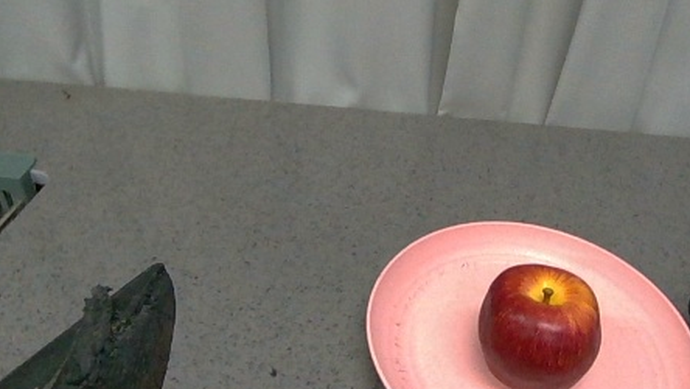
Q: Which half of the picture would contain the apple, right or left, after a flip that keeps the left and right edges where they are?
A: right
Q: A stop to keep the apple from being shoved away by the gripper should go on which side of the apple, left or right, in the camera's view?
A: right
